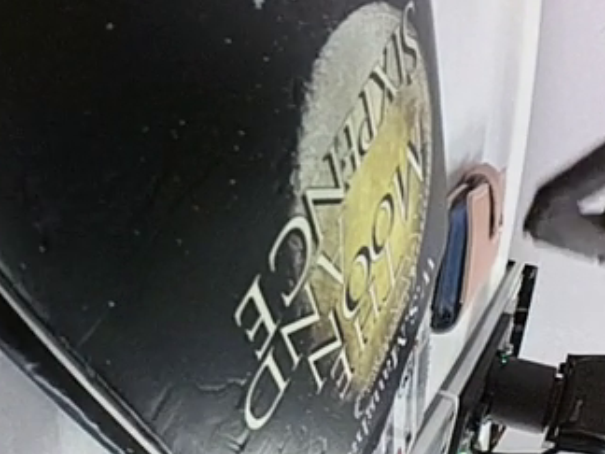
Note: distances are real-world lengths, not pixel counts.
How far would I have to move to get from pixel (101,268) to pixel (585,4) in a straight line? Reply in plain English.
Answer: The estimated distance from pixel (585,4) to pixel (101,268) is 65.8 cm.
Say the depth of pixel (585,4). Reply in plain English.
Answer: The depth of pixel (585,4) is 59.7 cm.
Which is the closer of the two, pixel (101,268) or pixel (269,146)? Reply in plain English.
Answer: Comparing how far pixel (101,268) and pixel (269,146) are from the camera, the nearer is pixel (101,268).
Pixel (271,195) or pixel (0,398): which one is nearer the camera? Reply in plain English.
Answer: Comparing pixel (271,195) and pixel (0,398), the smaller distance from the camera belongs to pixel (0,398).
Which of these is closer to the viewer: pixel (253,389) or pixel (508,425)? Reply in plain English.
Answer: Looking at pixel (253,389) and pixel (508,425), the camera sits closer to pixel (253,389).
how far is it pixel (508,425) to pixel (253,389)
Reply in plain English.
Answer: Pixel (508,425) and pixel (253,389) sit about 46.3 cm from each other.
